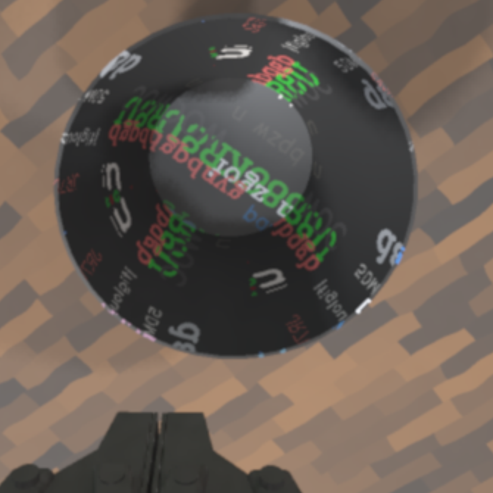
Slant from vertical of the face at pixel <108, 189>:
23 degrees
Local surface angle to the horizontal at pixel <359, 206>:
68 degrees
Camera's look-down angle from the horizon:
66 degrees
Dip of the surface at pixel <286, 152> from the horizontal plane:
0 degrees
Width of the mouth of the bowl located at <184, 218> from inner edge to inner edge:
10.2 centimetres
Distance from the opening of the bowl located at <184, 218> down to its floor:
5.1 centimetres
